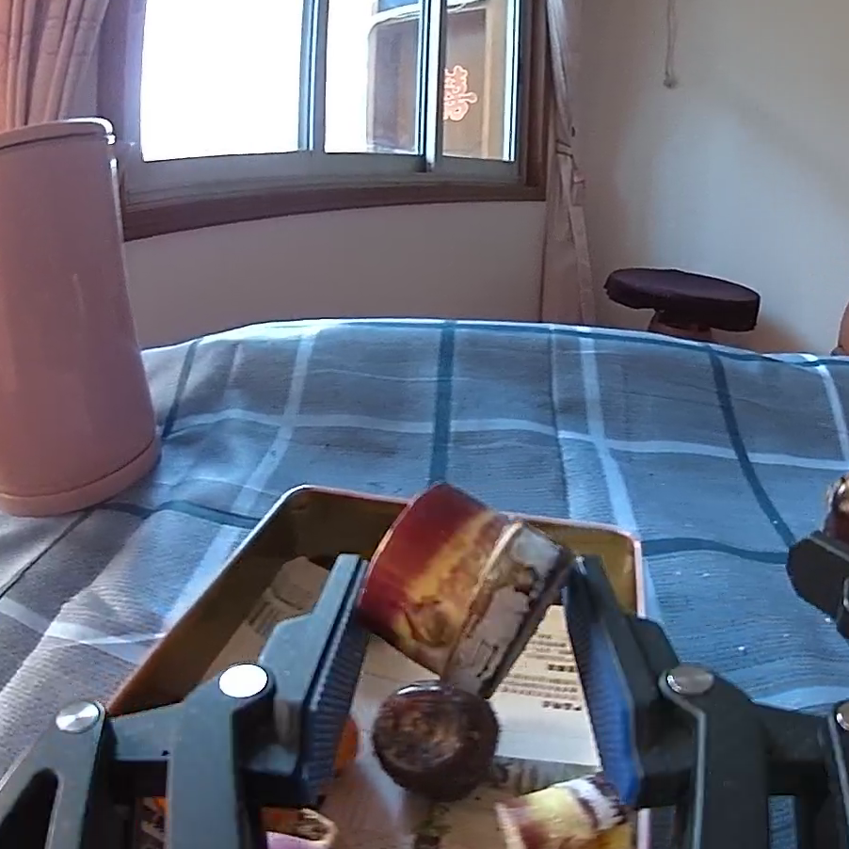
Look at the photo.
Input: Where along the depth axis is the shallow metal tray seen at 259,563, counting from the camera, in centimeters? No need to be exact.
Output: 22 centimeters
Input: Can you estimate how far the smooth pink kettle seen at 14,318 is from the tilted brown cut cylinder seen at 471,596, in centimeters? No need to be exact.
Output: 31 centimeters
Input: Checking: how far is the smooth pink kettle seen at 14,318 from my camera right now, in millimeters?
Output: 248 millimeters
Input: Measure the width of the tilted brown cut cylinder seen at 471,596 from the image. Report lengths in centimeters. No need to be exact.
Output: 3 centimeters
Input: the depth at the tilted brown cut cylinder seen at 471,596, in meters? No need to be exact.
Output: 0.09 meters
